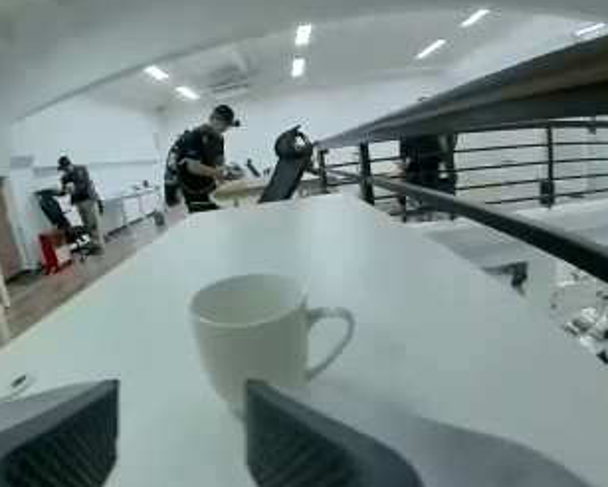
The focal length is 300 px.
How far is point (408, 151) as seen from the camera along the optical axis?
269.7 centimetres

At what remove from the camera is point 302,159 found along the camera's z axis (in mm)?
1318

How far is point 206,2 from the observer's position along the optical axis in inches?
73.19

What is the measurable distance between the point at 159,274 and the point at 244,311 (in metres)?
0.302

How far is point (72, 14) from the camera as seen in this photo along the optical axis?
5.464 feet

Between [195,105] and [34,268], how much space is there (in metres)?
3.529

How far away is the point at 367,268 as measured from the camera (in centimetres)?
40.9

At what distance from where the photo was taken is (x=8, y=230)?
6.679 ft

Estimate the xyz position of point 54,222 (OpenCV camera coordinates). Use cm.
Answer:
(-266.2, -23.4, 246.3)

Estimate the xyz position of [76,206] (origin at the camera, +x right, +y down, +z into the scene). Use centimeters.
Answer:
(-264.8, -45.5, 281.1)

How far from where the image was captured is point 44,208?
2365mm

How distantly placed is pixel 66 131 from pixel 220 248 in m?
3.824

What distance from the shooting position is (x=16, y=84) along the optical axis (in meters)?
1.768

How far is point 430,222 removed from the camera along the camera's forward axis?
2662 millimetres

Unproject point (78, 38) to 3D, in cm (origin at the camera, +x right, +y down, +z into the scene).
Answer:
(-178.3, -185.7, 175.6)

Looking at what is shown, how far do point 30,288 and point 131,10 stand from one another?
272.0 cm

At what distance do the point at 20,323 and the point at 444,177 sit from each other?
3590 millimetres

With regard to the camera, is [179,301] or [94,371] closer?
[94,371]

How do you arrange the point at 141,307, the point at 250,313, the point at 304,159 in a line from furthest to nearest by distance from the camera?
the point at 304,159, the point at 141,307, the point at 250,313

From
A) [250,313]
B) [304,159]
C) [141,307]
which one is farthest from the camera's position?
[304,159]

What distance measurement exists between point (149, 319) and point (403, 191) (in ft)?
2.697

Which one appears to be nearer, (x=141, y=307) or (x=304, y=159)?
(x=141, y=307)

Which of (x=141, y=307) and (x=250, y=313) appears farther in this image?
(x=141, y=307)
